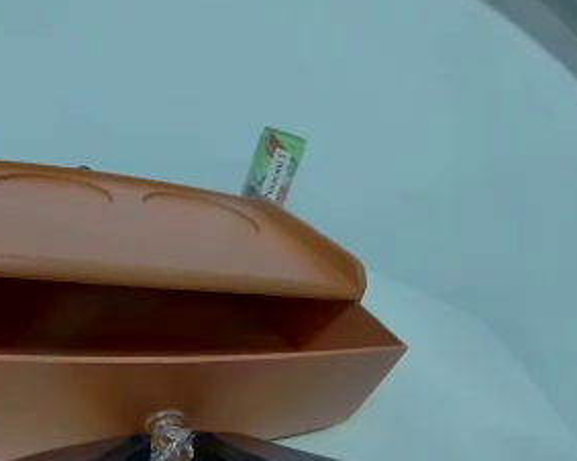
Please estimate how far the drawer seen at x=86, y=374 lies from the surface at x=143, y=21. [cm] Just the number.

61.3

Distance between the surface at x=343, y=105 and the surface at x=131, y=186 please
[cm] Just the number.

50.4

